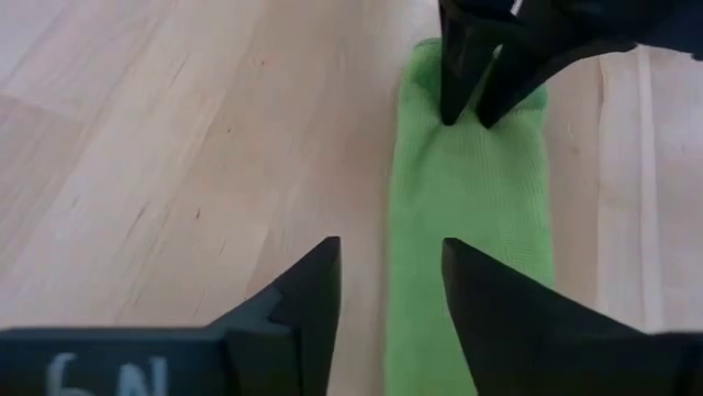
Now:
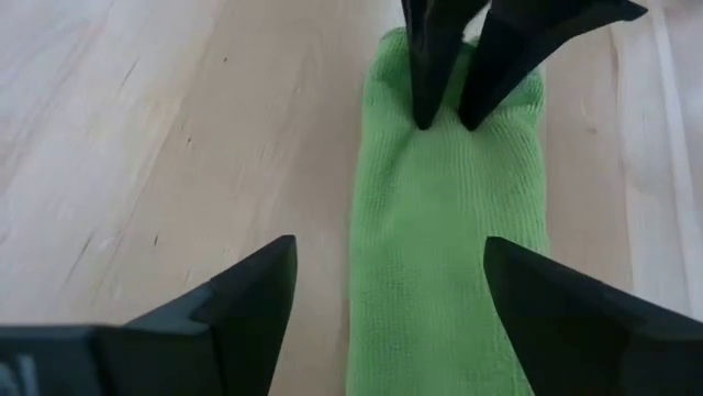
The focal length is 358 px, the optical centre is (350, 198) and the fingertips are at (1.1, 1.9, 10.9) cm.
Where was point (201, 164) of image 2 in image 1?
[238, 152]
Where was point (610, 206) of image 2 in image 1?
[584, 218]
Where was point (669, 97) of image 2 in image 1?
[645, 126]
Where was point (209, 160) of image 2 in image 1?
[245, 149]
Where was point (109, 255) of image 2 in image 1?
[158, 226]
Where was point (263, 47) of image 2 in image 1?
[297, 53]
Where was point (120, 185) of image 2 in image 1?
[169, 166]
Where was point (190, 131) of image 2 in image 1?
[230, 123]
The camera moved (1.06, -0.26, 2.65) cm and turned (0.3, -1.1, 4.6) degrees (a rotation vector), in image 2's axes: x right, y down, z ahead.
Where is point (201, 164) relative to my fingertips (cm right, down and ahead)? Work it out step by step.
Same point in image 1: (238, 152)
Lens distortion: small
Corrected for the turn = (238, 152) rotated by (-0.3, 1.1, -4.6) degrees = (242, 163)
Shift in x = 242 − 201 = 41 px
Pixels from centre = 242 − 350 = -108 px
Depth = (focal length × move right − pixels from centre × move ahead) ÷ shift = (358 × 1.06 − (-108) × 2.65) ÷ 41 = (379.48 − (-286.2)) ÷ 41 = 665.68 ÷ 41 = 16.2 cm
Right of the camera = (x − centre x) × depth ÷ focal length = (201 − 350) × 16.2 ÷ 358 = -6.7 cm
Down from the camera = (y − centre y) × depth ÷ focal length = (164 − 198) × 16.2 ÷ 358 = -1.5 cm
Offset = (right, down, depth) − fingertips = (-6.7, -1.5, 16.2) − (1.1, 1.9, 10.9) = (-7.8, -3.4, 5.3) cm
Would the fingertips close on that exact spot? no
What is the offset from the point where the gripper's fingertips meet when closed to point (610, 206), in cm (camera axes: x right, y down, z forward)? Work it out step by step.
Same point in image 1: (584, 218)
Lens distortion: small
Corrected for the turn = (584, 218) rotated by (-0.3, 1.1, -4.6) degrees = (595, 201)
Shift in x = 595 − 610 = -15 px
Pixels from centre = 595 − 350 = 245 px
Depth = (focal length × move right − pixels from centre × move ahead) ÷ shift = (358 × 1.06 − 245 × 2.65) ÷ (-15) = (379.48 − 649.25) ÷ (-15) = -269.77 ÷ (-15) = 18.0 cm
Right of the camera = (x − centre x) × depth ÷ focal length = (610 − 350) × 18.0 ÷ 358 = 13.1 cm
Down from the camera = (y − centre y) × depth ÷ focal length = (206 − 198) × 18.0 ÷ 358 = 0.4 cm
Offset = (right, down, depth) − fingertips = (13.1, 0.4, 18.0) − (1.1, 1.9, 10.9) = (12.0, -1.5, 7.1) cm
Would the fingertips close on that exact spot? no
